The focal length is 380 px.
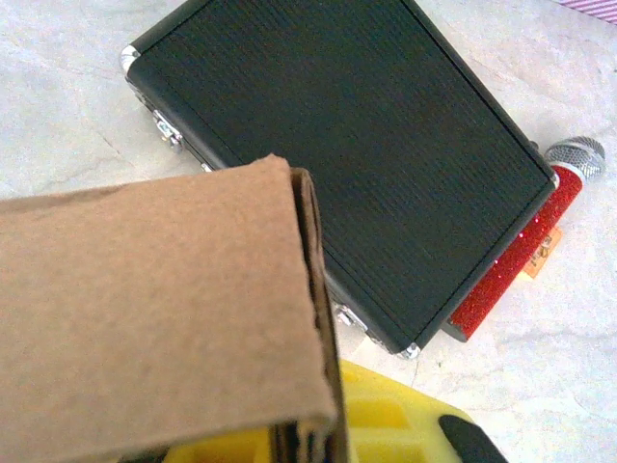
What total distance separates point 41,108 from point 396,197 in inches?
11.01

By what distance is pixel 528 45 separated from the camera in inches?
15.42

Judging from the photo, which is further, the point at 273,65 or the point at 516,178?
the point at 516,178

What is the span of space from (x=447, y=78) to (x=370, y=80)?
0.213 feet

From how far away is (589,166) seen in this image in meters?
0.348

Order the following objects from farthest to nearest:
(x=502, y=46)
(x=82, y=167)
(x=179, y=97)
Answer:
(x=502, y=46) → (x=82, y=167) → (x=179, y=97)

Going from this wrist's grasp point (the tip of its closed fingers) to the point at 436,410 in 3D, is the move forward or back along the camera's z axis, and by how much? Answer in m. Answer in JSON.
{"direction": "back", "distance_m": 0.028}

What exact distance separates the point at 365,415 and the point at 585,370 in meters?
0.434

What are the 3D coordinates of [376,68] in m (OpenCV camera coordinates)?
(0.054, -0.122, 0.280)

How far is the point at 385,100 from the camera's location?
0.281 metres

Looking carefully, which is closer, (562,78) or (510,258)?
(510,258)

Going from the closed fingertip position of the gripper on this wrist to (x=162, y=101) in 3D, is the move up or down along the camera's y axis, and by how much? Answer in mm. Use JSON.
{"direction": "up", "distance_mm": 121}

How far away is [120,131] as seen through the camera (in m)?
0.301

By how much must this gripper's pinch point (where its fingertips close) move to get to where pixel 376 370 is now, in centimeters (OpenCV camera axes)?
(6.3, 8.8, 24.4)

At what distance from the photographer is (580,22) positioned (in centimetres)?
40.9

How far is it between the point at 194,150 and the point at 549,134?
0.359 metres

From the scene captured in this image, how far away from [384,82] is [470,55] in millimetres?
157

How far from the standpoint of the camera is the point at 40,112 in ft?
0.947

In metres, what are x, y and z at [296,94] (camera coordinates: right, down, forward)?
(-0.005, -0.097, 0.266)

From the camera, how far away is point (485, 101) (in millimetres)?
302

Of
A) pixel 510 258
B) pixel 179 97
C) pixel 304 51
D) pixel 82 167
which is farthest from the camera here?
pixel 510 258

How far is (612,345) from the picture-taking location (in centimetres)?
39.6

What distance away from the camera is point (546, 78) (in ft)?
1.293

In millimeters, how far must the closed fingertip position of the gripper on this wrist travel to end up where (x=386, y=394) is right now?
26

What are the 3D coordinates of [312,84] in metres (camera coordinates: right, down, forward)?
(0.006, -0.105, 0.268)

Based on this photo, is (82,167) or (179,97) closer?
(179,97)

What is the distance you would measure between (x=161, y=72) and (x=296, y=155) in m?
0.103
